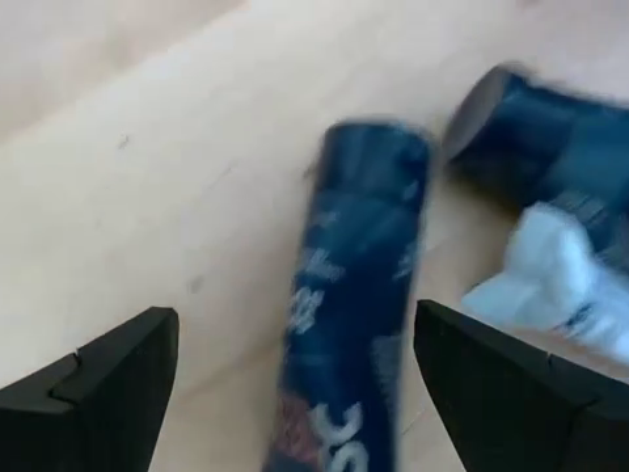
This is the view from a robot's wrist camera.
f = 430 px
To slide the white-and-pale-blue tube near (x=566, y=283) toward the dark blue mini tube near (x=349, y=289), which way should I push it, left or right, from the camera's view?
[A] left
[B] right
-> [A]
Looking at a see-through print of this image from the printed side, is the white-and-pale-blue tube near (x=566, y=283) to the left or right of the dark blue mini tube near (x=349, y=289)?
[A] left
[B] right
-> [B]
